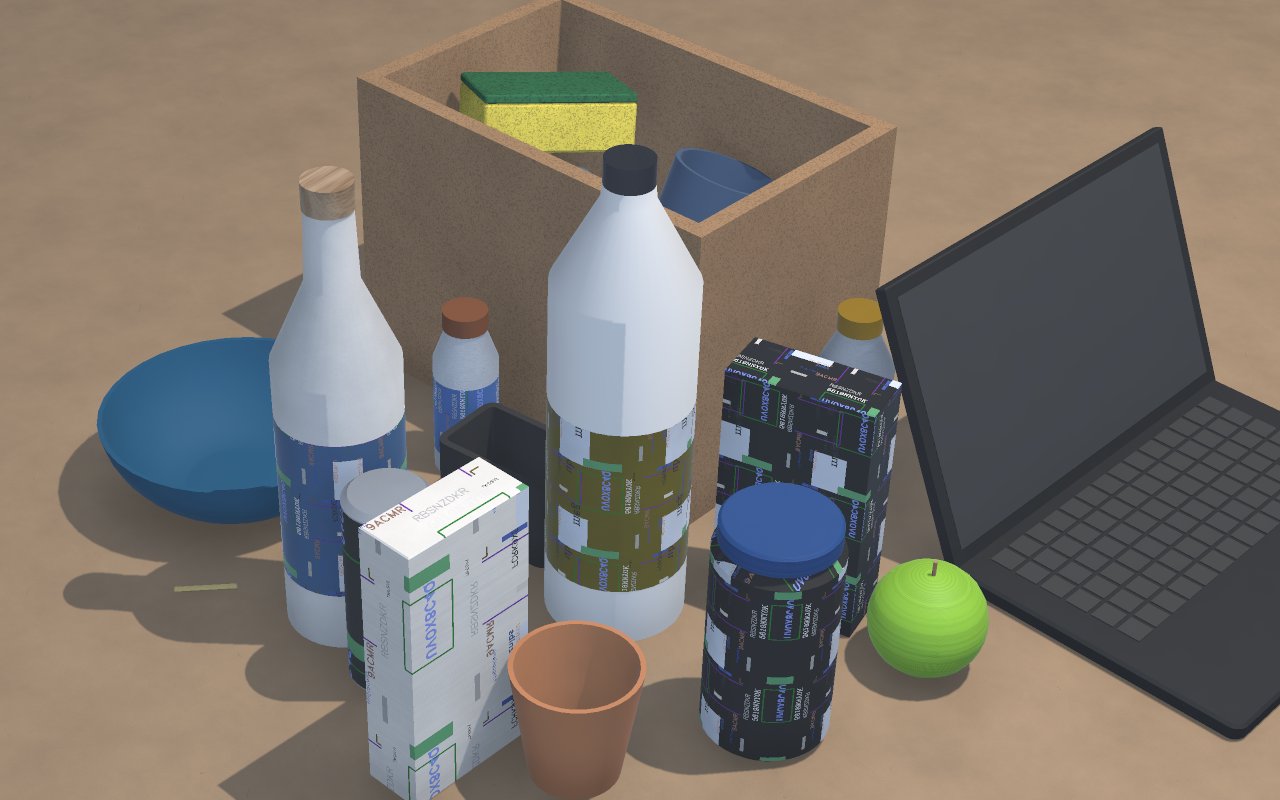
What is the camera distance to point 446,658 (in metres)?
1.177

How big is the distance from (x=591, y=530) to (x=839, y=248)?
0.280 m

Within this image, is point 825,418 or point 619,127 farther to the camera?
point 619,127

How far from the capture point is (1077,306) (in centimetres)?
146.3

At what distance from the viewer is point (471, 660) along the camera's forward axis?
3.926 ft

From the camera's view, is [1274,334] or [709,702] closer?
[709,702]

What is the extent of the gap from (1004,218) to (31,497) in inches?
25.91

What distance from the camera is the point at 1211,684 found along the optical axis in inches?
51.45

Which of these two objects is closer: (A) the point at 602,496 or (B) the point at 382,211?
(A) the point at 602,496

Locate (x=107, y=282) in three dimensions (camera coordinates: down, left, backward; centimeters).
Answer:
(-8.9, 40.2, -165.4)

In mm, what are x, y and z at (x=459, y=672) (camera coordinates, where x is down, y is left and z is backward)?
(148, 98, -1192)

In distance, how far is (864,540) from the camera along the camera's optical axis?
1311mm

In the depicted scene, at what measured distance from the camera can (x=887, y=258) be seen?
5.653 feet

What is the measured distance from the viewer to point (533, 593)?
1373mm

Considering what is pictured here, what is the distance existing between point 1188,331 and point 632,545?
488 mm

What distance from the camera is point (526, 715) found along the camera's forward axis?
47.03 inches

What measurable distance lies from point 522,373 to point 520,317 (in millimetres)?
44

